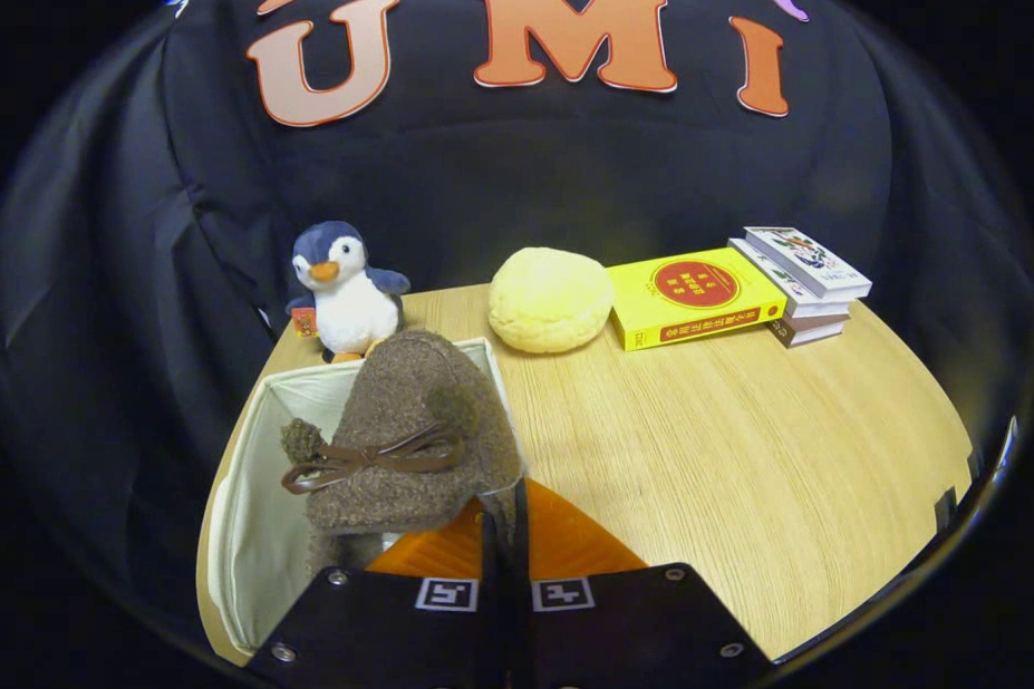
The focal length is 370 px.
How wide should I open the fingers to get around the yellow round cushion? Use centimetres. Reply in plain English.
15.9 centimetres
Which has the lower depth value, the wooden table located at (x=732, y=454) or the open white storage box? Reply in plain English.
Closer: the open white storage box
dist the yellow book located at (x=693, y=298) to the plush penguin located at (x=345, y=292)? Use centimetres. Reply in plain English.
About 47.7 centimetres, straight-line.
